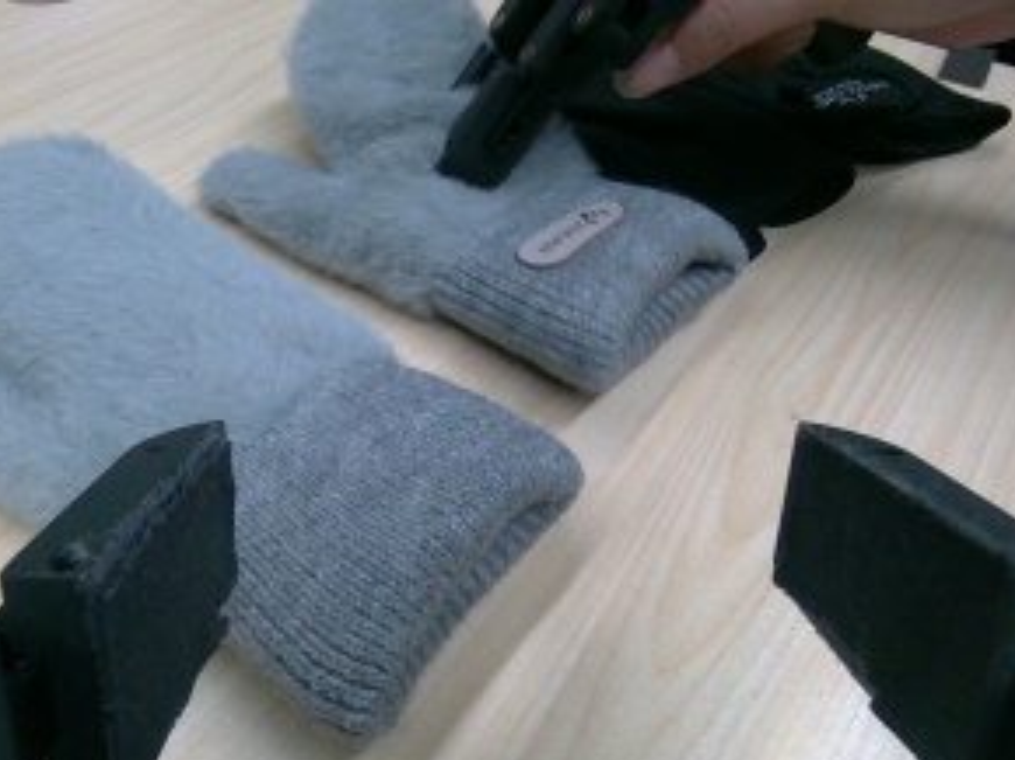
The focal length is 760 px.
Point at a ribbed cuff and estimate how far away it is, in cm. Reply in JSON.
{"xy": [400, 485], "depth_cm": 16.3}
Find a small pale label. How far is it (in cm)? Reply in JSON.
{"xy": [551, 246], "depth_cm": 21.8}
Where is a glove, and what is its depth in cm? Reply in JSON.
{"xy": [113, 327], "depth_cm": 20.5}
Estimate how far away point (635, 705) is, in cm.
16.2
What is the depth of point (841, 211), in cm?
29.0
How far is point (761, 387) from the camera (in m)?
0.23
